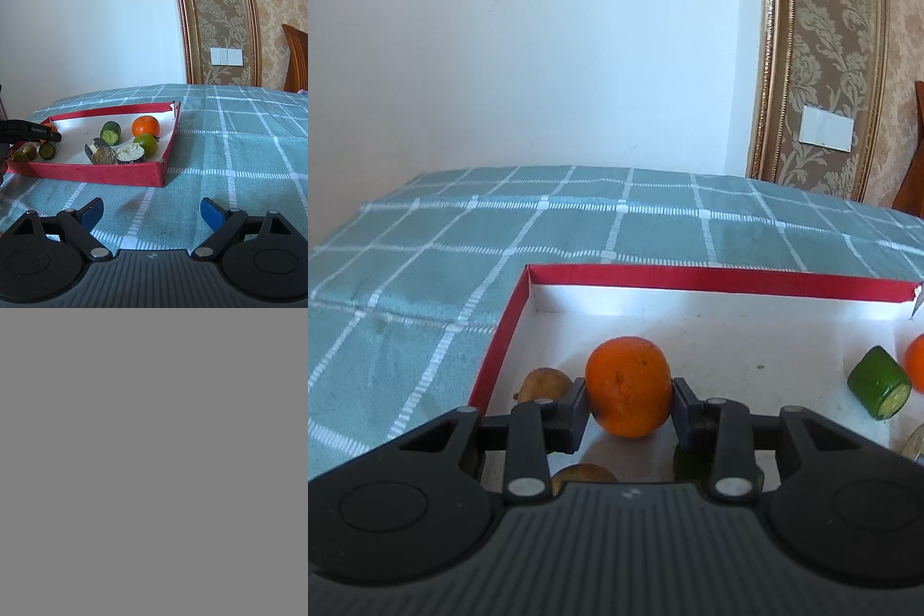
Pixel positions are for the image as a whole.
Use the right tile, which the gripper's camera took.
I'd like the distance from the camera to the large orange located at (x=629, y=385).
Depth: 4.9in.
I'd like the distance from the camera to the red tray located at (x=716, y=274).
Depth: 8.3in.
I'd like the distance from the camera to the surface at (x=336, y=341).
Depth: 7.6in.
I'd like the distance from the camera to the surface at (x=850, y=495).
Depth: 1.9in.
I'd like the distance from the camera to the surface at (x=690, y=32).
Depth: 21.8in.
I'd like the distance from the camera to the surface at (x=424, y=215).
Depth: 14.3in.
